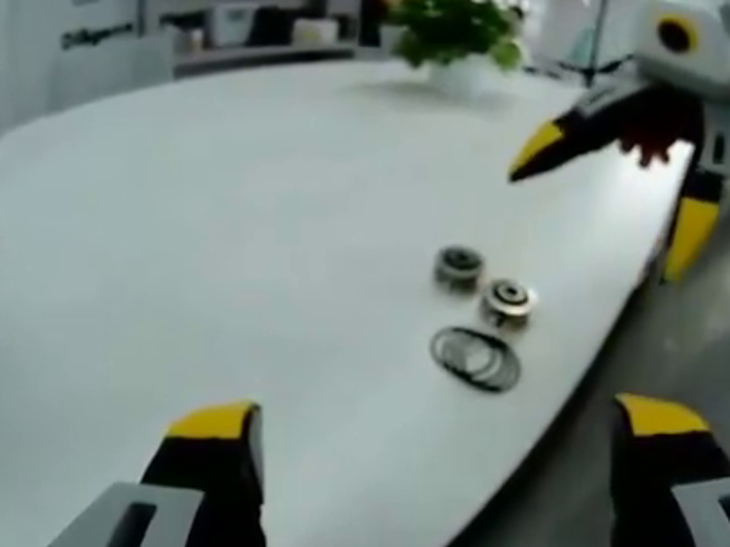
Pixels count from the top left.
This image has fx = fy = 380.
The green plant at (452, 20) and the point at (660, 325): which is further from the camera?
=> green plant at (452, 20)
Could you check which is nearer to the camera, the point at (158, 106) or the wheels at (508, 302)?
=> wheels at (508, 302)
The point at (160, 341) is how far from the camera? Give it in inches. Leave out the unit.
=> 9.7
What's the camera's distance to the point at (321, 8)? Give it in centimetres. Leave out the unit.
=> 244.1
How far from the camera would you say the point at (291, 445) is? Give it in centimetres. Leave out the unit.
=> 19.7
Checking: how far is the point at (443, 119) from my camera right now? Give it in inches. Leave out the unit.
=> 27.8
